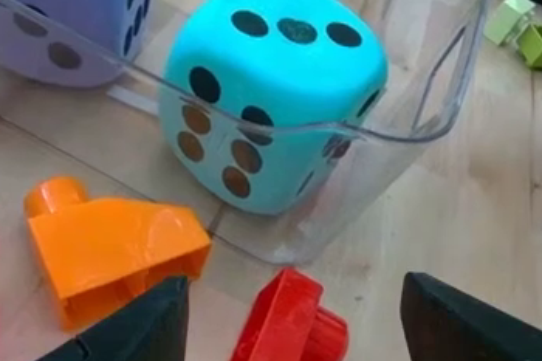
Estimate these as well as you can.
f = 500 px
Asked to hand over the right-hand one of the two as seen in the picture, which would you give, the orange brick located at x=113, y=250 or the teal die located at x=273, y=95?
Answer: the teal die
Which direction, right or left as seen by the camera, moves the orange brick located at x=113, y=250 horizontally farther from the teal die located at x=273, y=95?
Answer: left
